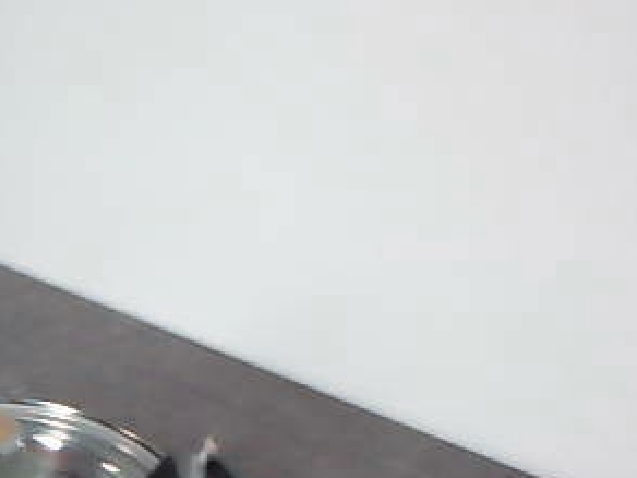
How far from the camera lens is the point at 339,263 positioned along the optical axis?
0.92m

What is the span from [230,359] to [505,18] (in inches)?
16.03

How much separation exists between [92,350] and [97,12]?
1.087ft

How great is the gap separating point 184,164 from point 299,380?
0.793 ft

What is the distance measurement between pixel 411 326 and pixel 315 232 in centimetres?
12.3

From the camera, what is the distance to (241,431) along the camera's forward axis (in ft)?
2.78

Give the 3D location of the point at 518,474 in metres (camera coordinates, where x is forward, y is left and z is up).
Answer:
(0.861, -0.169, -0.202)

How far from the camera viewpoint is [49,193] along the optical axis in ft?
3.44

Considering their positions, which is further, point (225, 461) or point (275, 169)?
point (275, 169)

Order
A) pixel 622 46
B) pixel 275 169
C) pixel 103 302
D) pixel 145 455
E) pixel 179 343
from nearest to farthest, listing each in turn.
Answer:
pixel 145 455
pixel 622 46
pixel 275 169
pixel 179 343
pixel 103 302

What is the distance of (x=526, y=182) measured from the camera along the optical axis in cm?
82.7

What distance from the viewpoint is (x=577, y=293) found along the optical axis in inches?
32.78

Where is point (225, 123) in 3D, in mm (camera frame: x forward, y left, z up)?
(930, 87, 109)

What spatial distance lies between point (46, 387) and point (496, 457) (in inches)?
16.06

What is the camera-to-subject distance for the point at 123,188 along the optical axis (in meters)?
1.00

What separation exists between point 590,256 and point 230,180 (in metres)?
0.33

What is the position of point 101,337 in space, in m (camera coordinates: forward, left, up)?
(0.969, 0.218, -0.099)

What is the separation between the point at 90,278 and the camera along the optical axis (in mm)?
1054

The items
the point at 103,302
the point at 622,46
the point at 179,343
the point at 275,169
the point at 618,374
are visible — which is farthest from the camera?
the point at 103,302

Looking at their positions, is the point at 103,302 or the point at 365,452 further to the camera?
the point at 103,302

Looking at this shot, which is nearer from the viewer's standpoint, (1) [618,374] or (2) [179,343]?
(1) [618,374]

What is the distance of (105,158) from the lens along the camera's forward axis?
1002 mm

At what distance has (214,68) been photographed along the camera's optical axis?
920 millimetres
